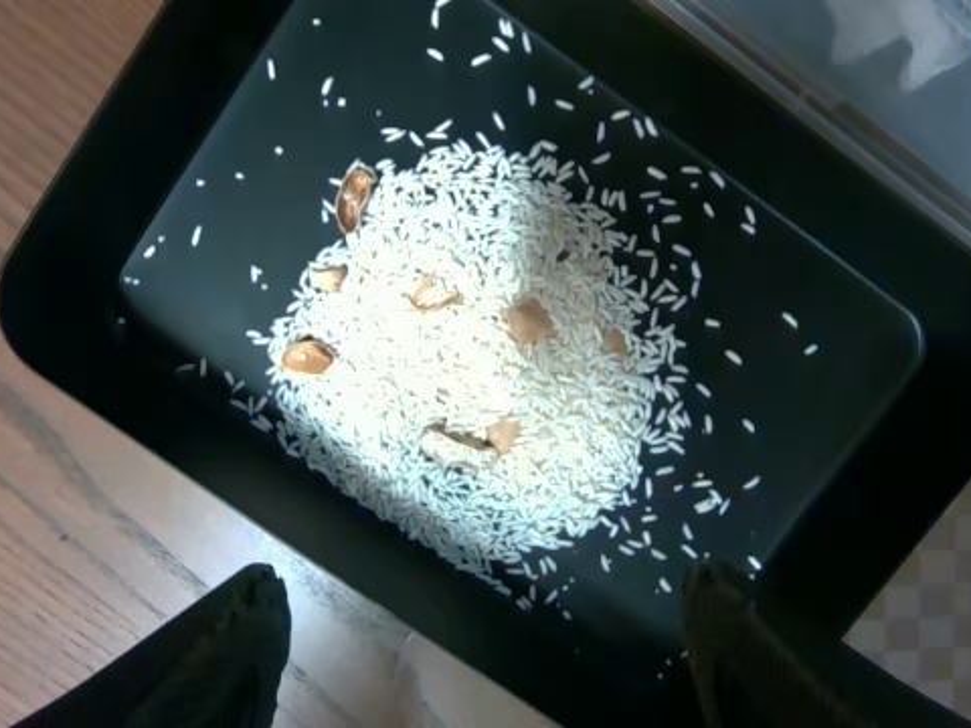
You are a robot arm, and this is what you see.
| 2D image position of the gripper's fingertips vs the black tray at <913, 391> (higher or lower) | lower |
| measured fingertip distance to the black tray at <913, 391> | 8 inches |
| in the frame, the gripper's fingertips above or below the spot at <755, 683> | above |
